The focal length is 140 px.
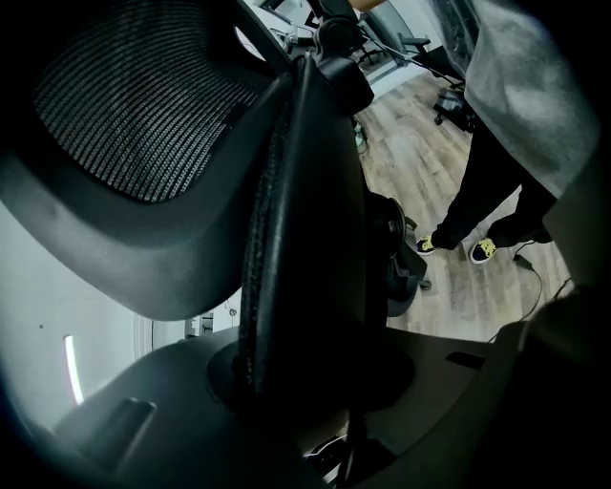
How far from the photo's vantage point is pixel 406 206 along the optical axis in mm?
903

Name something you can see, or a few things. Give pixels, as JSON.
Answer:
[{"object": "chair", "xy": [295, 191]}]

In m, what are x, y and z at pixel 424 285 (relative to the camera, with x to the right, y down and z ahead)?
(0.727, 0.240, 0.713)

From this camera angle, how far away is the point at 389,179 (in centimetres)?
104.0

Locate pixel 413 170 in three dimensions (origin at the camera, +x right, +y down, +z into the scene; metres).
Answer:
(0.844, -0.585, 0.884)

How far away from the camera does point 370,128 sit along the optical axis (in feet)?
4.17

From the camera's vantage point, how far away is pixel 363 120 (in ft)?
4.51

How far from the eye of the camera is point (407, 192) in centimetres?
91.0

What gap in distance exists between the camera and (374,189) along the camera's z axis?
113.1 centimetres

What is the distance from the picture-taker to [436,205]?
0.74 m

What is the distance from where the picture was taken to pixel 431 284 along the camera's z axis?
2.265ft
